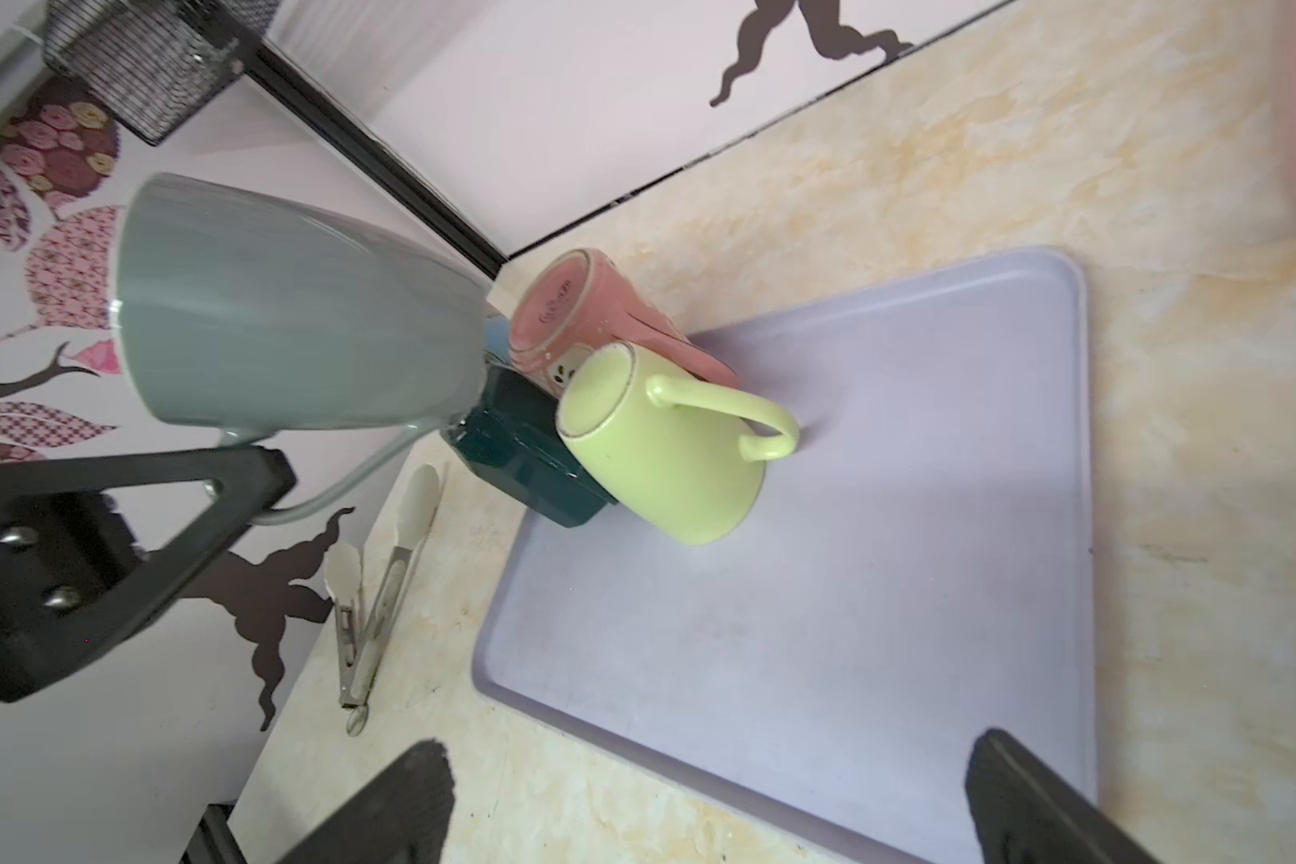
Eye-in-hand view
How must the tray located at <796, 665> translate in the camera frame (left/right, up/down, forward/back) to arrive where the green mug located at <652, 428> is? Measure in centimeters.
left: 7.1, then up: 10.8, then forward: 0.8
To get to the pink mug located at <582, 308> in this view, which way must the tray located at <796, 665> slide, left or right?
left
In the image, does the tray located at <796, 665> appear up or down from the pink mug located at <582, 308>?
down
Is the green mug located at <652, 428> narrow enough to fit between gripper fingers opened all the way to 10 cm? True or false?
true
